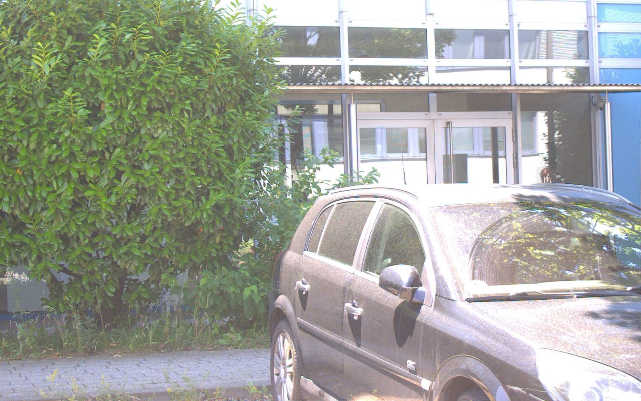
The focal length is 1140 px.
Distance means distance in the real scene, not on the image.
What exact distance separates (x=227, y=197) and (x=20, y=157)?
1.76 meters

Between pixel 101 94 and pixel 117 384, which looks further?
pixel 101 94

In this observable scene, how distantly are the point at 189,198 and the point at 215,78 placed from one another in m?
1.06

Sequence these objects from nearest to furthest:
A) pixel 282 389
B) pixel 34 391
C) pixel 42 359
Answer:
pixel 282 389 < pixel 34 391 < pixel 42 359

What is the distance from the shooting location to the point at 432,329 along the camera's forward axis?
4960 mm

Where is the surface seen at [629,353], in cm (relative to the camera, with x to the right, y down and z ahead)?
(117, 59, 431)

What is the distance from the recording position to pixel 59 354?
943cm

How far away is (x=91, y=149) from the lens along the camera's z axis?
9.46 meters

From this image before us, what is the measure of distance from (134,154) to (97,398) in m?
2.62

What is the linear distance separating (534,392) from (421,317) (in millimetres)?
1027

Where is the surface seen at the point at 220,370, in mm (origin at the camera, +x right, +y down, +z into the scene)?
(-759, 1335, 8840)

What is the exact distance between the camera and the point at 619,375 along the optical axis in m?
4.02

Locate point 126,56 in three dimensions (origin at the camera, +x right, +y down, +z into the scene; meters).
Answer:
(-1.62, -1.17, 9.64)

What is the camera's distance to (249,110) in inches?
415

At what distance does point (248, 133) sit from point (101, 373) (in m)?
2.61

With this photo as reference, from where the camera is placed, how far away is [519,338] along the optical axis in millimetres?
4467

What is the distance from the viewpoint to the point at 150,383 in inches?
323

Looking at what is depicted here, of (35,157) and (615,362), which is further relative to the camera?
(35,157)

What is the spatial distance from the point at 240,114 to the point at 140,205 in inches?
48.8

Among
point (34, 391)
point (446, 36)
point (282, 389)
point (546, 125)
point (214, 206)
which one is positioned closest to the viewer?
point (282, 389)

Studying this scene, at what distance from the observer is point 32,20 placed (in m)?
9.75

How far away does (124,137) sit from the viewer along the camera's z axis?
373 inches

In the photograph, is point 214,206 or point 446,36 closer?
point 214,206
